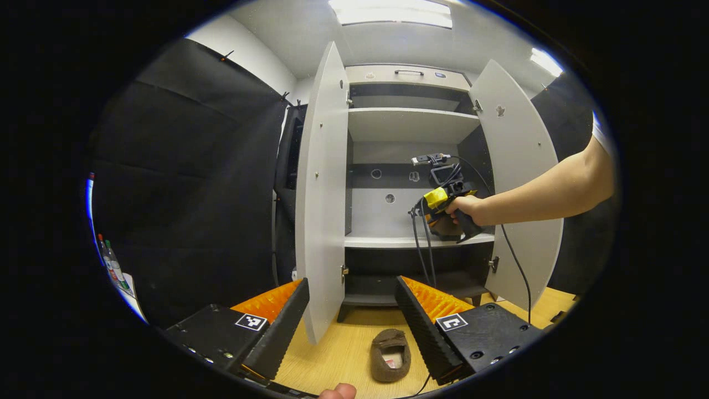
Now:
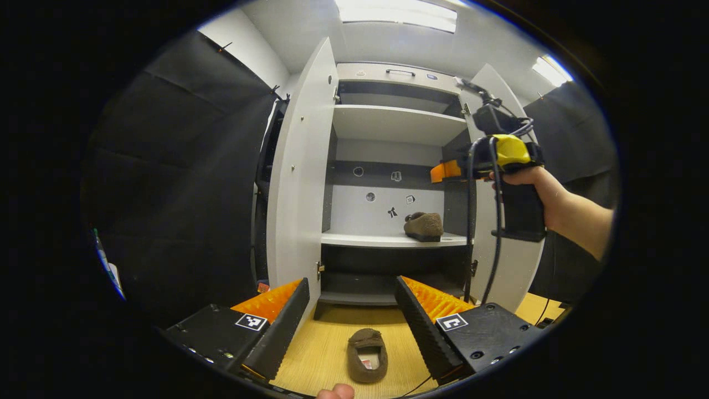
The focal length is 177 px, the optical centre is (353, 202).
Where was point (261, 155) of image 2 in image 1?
[279, 162]
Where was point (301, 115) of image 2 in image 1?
[320, 122]
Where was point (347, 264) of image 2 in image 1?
[371, 266]
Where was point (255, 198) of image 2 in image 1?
[274, 205]
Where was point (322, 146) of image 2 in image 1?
[340, 150]
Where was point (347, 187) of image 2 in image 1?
[366, 190]
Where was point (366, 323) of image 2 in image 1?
[390, 324]
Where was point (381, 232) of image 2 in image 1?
[403, 233]
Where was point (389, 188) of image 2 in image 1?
[408, 189]
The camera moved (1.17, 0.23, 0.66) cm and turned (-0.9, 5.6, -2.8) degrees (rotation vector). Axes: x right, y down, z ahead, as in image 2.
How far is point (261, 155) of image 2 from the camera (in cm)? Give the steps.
In image 1: (279, 162)
Lens distortion: too large to triangulate
Depth by eye ≈ 105.4 cm
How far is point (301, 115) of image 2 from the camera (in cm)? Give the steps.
In image 1: (320, 122)
Lens distortion: too large to triangulate
Depth by eye ≈ 27.0 cm
